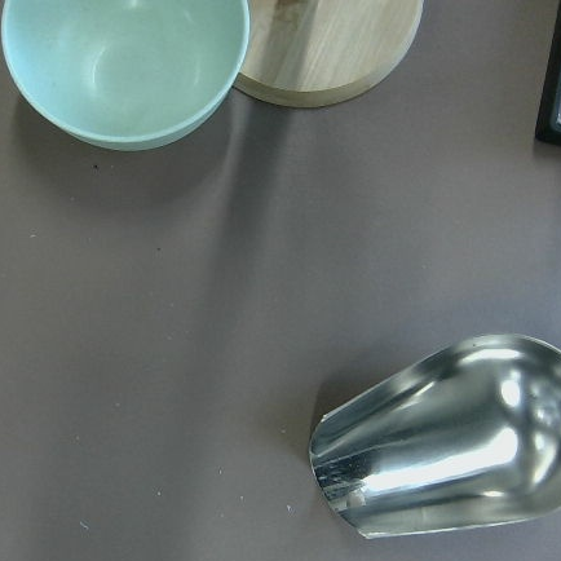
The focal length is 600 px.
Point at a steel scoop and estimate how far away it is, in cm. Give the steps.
Pixel: (464, 440)
Endpoints: (455, 346), (477, 526)
Size in pixels = sqrt((477 - 455)^2 + (526 - 346)^2) = 181 px
Actual size ≈ 10.0 cm
Distance = focal length * actual size / size in pixels = 600 * 10.0 / 181 = 33.1 cm
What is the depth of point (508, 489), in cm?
32.5
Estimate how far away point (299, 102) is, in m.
0.373
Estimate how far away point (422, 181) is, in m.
0.369
